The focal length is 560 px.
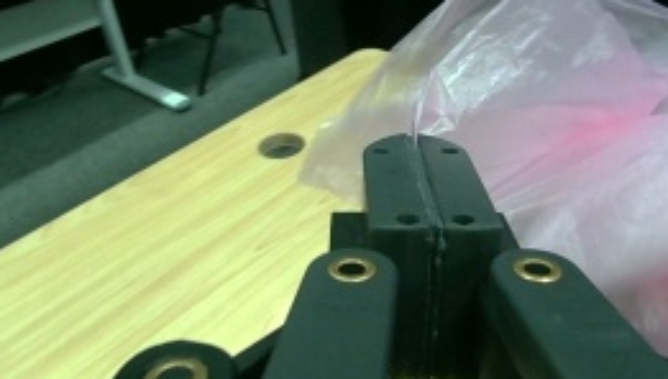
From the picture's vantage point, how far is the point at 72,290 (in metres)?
0.451

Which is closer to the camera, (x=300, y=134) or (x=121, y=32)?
(x=300, y=134)

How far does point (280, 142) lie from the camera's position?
60.1 centimetres

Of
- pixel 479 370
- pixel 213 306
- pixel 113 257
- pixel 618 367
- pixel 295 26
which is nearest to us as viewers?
pixel 618 367

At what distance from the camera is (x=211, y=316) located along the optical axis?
0.418 meters

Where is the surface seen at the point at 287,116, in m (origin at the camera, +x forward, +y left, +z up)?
(0.641, 0.052, 0.084)

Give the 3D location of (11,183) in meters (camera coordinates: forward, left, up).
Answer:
(1.721, 0.967, 0.020)

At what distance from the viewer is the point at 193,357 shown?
0.064 metres

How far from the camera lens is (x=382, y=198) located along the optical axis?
9.6 centimetres

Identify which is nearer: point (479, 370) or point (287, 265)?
point (479, 370)

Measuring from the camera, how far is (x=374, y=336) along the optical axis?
64 mm

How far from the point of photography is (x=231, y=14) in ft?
8.729

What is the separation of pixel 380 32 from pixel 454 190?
155.4cm

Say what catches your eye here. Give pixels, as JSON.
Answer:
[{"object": "bag", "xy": [641, 139]}]

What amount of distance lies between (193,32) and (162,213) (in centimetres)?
210.0

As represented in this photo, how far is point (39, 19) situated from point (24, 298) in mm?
1746

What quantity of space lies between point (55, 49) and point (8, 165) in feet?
1.766

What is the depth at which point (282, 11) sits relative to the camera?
8.255 ft
